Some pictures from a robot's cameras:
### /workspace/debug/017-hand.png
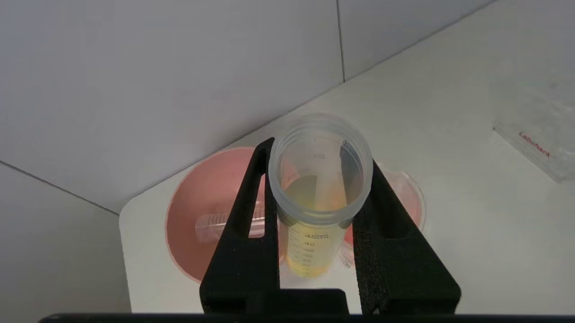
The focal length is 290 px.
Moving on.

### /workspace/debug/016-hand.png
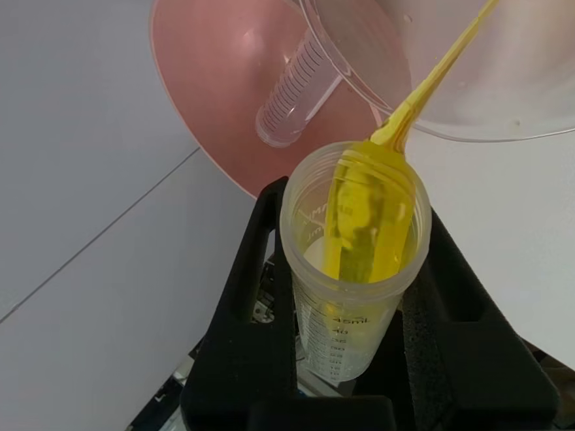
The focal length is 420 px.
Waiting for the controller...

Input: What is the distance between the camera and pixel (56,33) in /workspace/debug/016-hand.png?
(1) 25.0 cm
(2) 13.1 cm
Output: (1)
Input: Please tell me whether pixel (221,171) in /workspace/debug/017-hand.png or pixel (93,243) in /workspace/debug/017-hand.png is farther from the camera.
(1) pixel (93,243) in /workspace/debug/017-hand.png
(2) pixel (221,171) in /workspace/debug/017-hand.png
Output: (1)
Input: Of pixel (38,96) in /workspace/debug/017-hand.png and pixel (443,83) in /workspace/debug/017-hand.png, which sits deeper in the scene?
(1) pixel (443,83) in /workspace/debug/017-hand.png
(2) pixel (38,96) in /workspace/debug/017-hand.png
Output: (1)
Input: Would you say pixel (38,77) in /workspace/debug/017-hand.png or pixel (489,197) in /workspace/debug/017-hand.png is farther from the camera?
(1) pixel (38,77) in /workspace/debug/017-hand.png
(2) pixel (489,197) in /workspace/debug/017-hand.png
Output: (2)
